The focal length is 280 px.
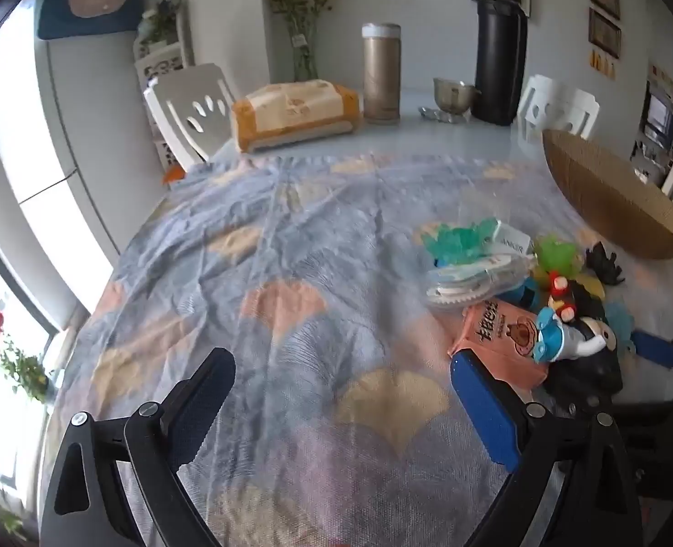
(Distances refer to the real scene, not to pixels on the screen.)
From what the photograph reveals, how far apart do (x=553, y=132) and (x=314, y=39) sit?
31.60 inches

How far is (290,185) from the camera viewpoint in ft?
0.922

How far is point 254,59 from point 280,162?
1.979ft

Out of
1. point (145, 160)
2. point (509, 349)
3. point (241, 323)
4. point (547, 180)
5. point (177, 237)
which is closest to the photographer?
point (509, 349)

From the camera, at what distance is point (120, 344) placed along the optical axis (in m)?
0.151

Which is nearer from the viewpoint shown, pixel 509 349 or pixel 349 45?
pixel 509 349

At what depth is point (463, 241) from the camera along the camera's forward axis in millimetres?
171

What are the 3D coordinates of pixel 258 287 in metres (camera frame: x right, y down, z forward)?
(-0.053, 0.009, 0.185)

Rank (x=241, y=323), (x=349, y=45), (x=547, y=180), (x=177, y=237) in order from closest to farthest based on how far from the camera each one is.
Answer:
(x=241, y=323)
(x=177, y=237)
(x=547, y=180)
(x=349, y=45)

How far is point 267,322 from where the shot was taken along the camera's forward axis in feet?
0.539

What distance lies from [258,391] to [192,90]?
681mm

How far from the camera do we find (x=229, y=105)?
0.665m

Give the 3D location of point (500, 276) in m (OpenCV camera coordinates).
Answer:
(0.094, 0.001, 0.141)

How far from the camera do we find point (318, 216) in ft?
0.780

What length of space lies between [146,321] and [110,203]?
85.8cm

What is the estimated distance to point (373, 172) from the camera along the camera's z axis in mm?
297

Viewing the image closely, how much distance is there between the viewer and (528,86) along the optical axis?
0.664 meters

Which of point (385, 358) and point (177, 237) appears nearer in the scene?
point (385, 358)

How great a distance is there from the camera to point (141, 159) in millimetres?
811

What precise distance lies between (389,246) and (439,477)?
0.522 feet

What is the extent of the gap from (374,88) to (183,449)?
1.732 feet

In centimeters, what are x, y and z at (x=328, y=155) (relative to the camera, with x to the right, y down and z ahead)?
(-1.0, -15.2, 33.9)

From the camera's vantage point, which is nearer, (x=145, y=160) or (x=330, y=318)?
(x=330, y=318)
